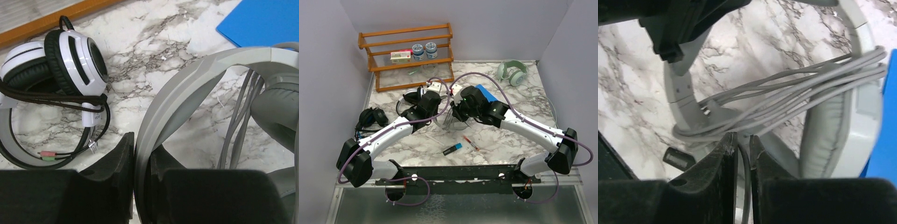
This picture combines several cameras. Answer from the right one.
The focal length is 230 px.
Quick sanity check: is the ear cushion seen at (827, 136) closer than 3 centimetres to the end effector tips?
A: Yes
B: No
B: No
